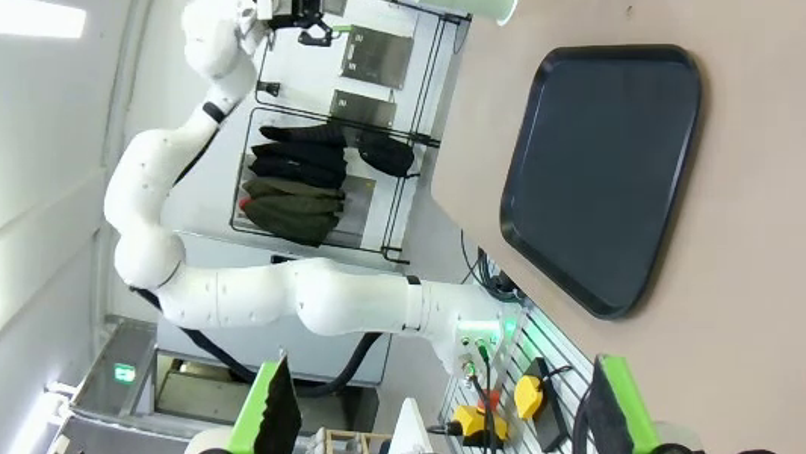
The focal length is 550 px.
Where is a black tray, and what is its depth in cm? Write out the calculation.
Pixel: (602, 147)
Edge pixels: (564, 288), (630, 46)
Size in the image = √((630 − 564)² + (288 − 46)²) = 251 px
Physical size ≈ 26.5 cm
Distance = focal length × physical size / size in the image = 550 × 26.5 / 251 = 58.1 cm
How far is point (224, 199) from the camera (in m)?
4.276
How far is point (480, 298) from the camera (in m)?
1.023
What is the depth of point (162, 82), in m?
3.962
